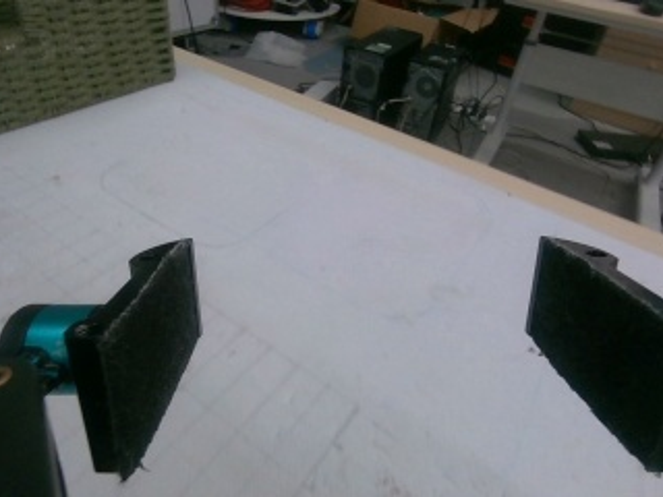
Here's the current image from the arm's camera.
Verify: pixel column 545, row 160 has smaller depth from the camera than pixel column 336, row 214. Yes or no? No.
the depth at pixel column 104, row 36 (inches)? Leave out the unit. 16.8
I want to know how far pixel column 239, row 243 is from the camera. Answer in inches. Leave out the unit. 12.4
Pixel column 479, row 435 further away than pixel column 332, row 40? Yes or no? No.
